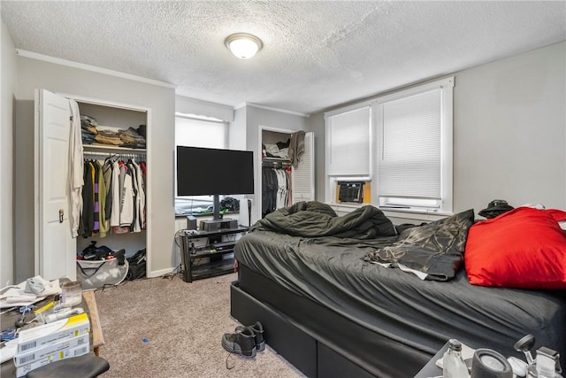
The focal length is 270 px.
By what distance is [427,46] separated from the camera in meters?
2.63

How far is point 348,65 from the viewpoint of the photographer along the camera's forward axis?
308cm

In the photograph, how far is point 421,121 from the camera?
3539 mm

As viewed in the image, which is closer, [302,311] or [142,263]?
[302,311]

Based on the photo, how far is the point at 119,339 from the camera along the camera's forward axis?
2.14 m

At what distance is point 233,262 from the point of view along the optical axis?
13.0ft

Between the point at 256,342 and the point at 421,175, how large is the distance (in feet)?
9.39

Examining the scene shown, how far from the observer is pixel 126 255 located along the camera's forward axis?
3.74 metres

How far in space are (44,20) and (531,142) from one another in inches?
180

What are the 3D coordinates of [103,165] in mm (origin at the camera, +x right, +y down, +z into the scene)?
(-2220, -295, 3344)

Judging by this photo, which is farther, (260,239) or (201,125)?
(201,125)

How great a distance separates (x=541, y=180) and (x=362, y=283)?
2.47 metres

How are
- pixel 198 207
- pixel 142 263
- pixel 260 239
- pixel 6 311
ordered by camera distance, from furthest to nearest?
pixel 198 207
pixel 142 263
pixel 260 239
pixel 6 311

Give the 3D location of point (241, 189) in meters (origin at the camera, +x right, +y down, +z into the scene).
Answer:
(-0.62, 0.00, 4.08)

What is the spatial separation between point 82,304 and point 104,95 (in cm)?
263

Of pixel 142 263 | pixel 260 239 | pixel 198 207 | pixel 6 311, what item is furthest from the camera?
pixel 198 207

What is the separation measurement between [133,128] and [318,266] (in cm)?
326

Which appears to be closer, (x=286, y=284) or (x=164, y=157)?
(x=286, y=284)

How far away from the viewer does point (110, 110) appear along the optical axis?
3645mm

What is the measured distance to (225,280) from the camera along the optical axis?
138 inches

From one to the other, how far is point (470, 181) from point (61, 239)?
14.6 feet

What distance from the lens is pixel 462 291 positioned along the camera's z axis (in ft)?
3.85

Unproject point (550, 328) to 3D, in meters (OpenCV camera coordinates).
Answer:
(0.96, 0.50, 0.98)
